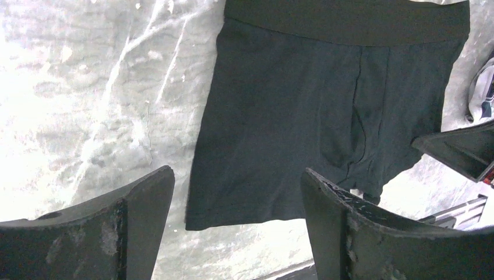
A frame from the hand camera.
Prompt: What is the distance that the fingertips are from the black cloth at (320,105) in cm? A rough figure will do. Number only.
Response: 14

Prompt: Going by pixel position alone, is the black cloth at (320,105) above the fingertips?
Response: yes

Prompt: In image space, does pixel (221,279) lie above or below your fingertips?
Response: below

